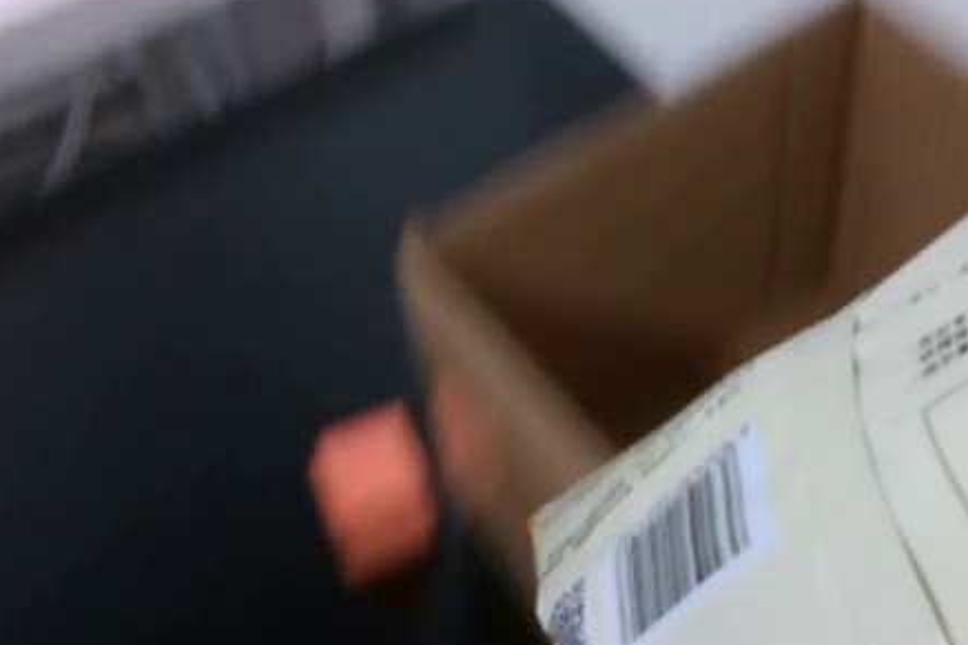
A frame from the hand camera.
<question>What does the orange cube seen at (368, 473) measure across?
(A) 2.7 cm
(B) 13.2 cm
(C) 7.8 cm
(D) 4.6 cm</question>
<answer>D</answer>
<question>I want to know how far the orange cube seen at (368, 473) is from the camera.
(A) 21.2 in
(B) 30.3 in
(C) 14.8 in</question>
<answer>A</answer>
